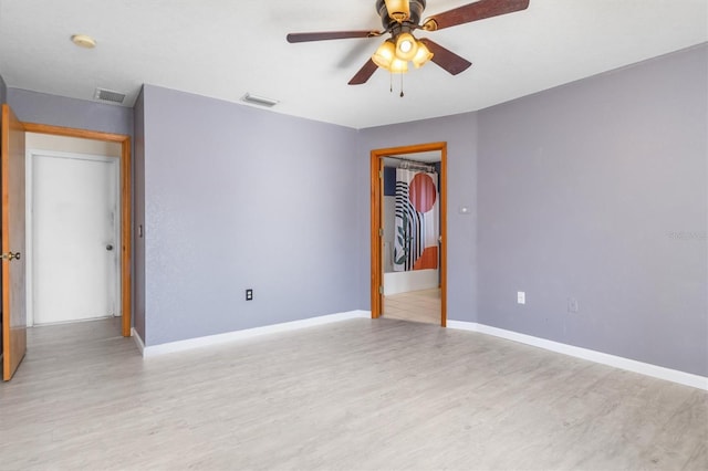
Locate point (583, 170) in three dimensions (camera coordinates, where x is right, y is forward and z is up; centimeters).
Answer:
(195, 317, 55)

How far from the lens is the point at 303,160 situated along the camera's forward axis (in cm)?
427

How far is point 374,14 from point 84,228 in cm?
433

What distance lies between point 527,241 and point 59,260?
5.26 m

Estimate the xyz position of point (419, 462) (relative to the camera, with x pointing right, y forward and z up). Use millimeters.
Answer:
(316, 1786, -1090)

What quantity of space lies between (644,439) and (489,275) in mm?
2067

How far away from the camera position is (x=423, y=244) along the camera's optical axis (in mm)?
6727

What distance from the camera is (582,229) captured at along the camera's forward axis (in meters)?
3.19

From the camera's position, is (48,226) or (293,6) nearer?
(293,6)

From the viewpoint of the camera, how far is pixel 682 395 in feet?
8.12

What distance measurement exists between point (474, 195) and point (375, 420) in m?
2.69

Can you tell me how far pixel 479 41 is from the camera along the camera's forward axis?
8.21 feet

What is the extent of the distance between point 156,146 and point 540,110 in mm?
3513

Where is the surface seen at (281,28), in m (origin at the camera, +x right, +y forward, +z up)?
(-0.45, 2.33, 1.30)

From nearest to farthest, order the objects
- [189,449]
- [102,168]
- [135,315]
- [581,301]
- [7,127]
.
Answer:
1. [189,449]
2. [7,127]
3. [581,301]
4. [135,315]
5. [102,168]

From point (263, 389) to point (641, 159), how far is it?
3.28 m

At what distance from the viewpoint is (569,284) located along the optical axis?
10.8 feet

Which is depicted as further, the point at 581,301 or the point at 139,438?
the point at 581,301

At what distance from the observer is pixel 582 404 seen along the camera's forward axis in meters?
2.37

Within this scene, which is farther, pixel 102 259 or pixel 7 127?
pixel 102 259

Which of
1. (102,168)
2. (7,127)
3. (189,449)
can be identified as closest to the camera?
(189,449)

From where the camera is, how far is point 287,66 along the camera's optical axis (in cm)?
289

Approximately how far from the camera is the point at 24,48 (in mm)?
2543
